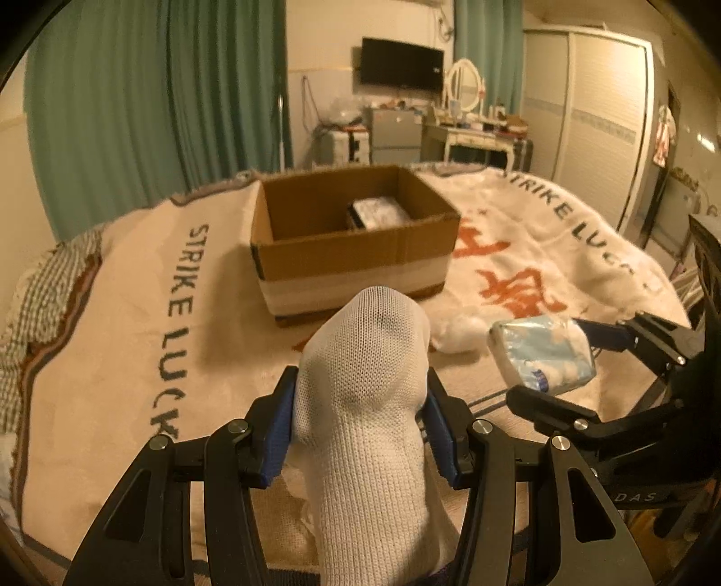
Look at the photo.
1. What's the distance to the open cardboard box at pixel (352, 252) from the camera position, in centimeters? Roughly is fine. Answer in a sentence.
The open cardboard box at pixel (352, 252) lies at roughly 26 cm from the camera.
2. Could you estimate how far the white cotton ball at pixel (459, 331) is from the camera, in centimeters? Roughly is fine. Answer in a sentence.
The white cotton ball at pixel (459, 331) sits 23 cm from the camera.
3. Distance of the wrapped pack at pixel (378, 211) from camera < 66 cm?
Yes
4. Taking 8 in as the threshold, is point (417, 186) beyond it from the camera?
Yes
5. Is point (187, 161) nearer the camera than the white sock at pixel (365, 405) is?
No
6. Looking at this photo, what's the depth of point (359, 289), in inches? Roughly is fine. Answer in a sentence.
Along the camera's viewing axis, point (359, 289) is 11 in out.
